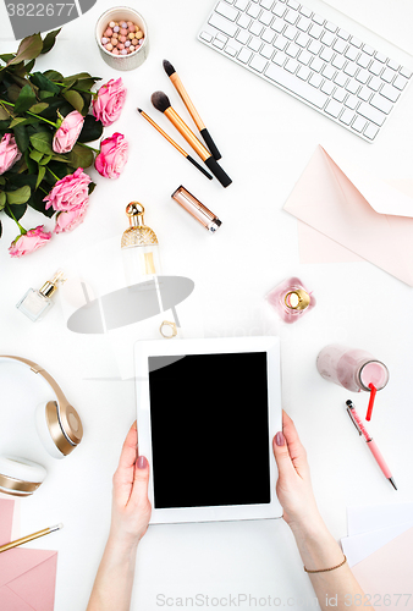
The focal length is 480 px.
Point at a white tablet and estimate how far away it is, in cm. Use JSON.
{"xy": [210, 425], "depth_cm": 62.7}
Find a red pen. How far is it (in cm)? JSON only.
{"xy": [369, 441], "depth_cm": 67.6}
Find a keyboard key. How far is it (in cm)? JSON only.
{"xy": [296, 86], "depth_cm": 67.0}
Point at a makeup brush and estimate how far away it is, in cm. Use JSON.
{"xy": [191, 109], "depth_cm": 67.1}
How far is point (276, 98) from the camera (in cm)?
67.9
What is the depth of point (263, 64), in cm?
66.9
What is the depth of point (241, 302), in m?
0.687
